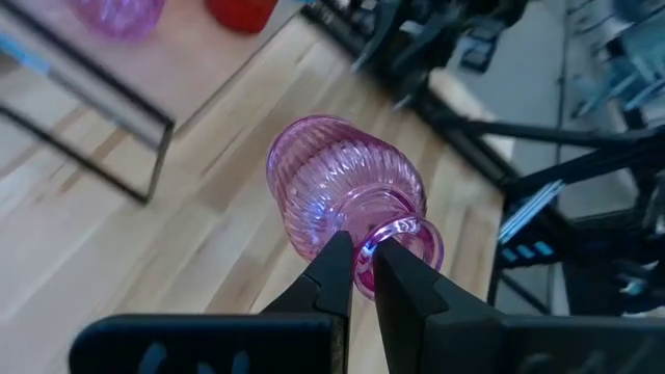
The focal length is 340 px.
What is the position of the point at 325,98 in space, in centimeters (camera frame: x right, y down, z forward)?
(-1.4, -14.8, 54.3)

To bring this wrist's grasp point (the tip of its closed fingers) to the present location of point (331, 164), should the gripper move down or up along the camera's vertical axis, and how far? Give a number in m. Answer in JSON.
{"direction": "up", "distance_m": 0.028}

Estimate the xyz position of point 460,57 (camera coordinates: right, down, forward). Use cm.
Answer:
(14.8, -15.5, 39.2)

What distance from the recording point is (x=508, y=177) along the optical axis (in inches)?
27.98

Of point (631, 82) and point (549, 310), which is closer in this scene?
point (549, 310)

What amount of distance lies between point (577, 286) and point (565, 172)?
2105 mm

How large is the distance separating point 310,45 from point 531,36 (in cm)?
369.5

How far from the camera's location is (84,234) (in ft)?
1.066

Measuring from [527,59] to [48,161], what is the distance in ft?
12.141

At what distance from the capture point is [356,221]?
0.363ft

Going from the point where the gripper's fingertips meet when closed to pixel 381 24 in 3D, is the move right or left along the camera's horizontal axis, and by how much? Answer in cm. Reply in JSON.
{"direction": "right", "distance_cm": 4.5}

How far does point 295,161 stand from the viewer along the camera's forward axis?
0.141m

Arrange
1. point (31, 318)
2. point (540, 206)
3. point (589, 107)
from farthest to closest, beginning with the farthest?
point (589, 107), point (540, 206), point (31, 318)

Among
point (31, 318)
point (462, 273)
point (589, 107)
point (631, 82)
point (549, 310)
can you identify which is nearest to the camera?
point (31, 318)

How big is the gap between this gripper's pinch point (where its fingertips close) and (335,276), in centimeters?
3.7

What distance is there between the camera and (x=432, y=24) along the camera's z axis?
37.0 cm

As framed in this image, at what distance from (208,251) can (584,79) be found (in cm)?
467.5

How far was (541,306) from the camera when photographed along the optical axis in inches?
83.47

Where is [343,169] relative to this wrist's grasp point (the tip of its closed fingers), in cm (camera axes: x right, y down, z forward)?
(-0.7, -2.6, 1.6)

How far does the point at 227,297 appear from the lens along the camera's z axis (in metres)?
0.374

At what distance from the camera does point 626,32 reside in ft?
12.813

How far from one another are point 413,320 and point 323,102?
50.4cm

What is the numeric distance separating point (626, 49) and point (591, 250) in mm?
4548

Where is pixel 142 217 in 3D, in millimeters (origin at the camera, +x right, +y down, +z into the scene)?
(-204, 30, 356)

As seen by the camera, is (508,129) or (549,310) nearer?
(508,129)

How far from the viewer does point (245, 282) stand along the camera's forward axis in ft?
1.280

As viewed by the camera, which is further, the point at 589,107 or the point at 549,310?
the point at 589,107
